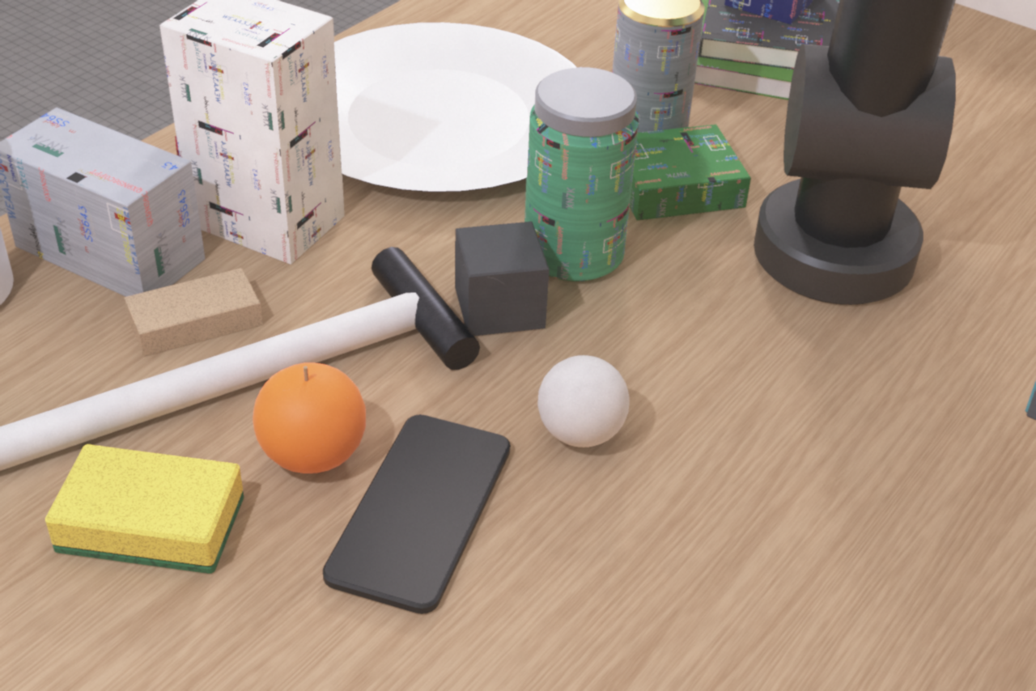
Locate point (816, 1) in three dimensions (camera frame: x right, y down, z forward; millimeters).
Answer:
(269, -311, 1250)

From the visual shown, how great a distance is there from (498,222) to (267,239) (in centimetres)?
17.3

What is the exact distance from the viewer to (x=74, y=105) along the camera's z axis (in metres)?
2.86

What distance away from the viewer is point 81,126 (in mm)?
967

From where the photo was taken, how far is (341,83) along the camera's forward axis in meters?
1.17

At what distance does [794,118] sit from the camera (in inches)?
37.10

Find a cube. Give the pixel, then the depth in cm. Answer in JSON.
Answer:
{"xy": [501, 278], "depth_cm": 91.5}

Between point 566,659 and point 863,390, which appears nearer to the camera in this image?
point 566,659

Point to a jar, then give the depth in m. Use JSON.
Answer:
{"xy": [581, 170], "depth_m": 0.923}

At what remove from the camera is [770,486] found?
0.85 metres

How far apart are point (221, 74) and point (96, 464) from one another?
27.7cm

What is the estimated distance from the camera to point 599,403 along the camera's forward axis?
83.2 cm

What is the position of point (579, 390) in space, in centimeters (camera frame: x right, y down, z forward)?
(3.7, 2.7, 83.2)

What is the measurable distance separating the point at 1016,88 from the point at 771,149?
0.26m

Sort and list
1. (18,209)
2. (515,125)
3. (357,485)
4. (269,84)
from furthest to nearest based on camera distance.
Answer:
1. (515,125)
2. (18,209)
3. (269,84)
4. (357,485)

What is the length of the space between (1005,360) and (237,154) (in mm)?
545

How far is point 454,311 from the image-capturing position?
96.4cm

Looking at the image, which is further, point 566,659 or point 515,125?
point 515,125

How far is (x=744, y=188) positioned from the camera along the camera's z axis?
1.05 m
